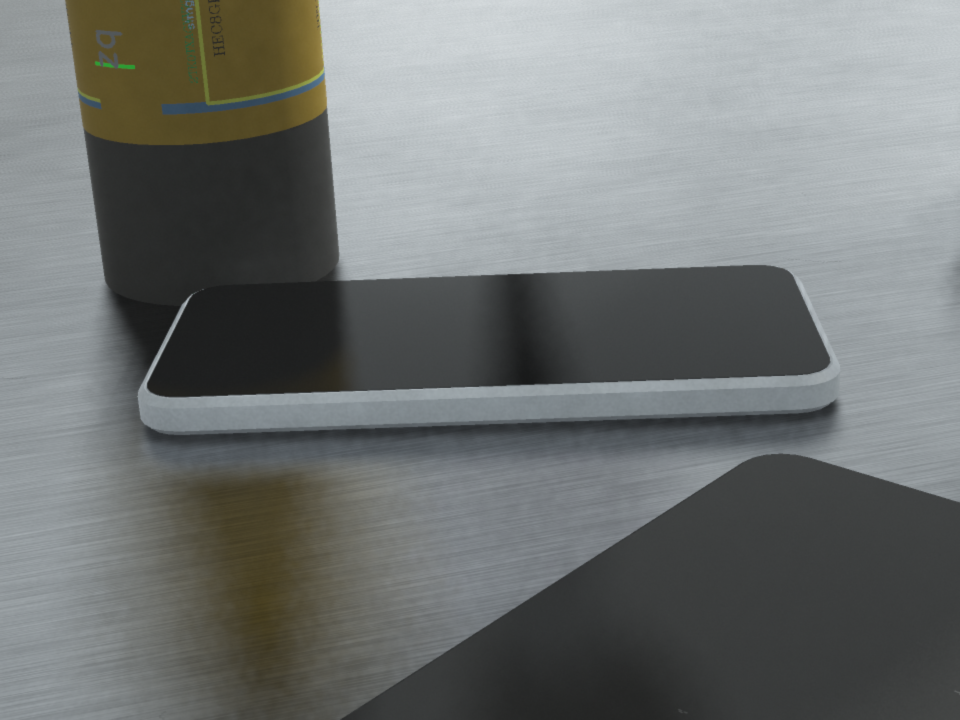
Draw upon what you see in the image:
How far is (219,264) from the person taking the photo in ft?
1.323

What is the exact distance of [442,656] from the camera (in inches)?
9.60

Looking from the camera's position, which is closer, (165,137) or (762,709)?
(762,709)

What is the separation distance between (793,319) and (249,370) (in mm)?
115

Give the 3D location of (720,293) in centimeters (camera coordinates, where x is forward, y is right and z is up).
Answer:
(37.5, 5.3, 1.5)

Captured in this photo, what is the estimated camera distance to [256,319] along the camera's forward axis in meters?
0.374

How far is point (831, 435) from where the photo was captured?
12.78 inches

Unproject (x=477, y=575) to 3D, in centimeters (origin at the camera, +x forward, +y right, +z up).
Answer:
(28.1, 0.0, -3.6)

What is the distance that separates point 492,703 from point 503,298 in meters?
0.158

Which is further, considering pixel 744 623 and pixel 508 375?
pixel 508 375

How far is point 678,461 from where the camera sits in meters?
0.317

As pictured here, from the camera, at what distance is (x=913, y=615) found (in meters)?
0.248

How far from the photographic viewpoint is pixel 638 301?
0.373m

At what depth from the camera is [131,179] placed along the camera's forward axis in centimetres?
39.9

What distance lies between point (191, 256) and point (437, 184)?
109mm

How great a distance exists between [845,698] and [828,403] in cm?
11.3

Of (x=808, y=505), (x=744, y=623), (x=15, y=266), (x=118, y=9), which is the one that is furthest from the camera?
(x=15, y=266)

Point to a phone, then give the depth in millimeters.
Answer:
[491,351], 350 millimeters
